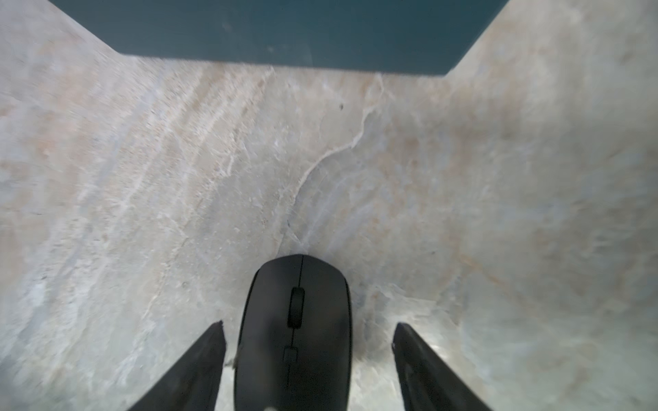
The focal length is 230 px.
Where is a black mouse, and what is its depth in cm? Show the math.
Pixel: (293, 360)
Endpoints: (240, 332), (351, 334)
Span in the image = sqrt((351 - 240)^2 + (334 - 332)^2) = 111 px
True span ≈ 5.6 cm
Depth = focal length * true span / span in the image = 230 * 5.6 / 111 = 11.6 cm
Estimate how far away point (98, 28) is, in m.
0.135
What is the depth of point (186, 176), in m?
0.152
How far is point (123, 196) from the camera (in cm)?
15.6
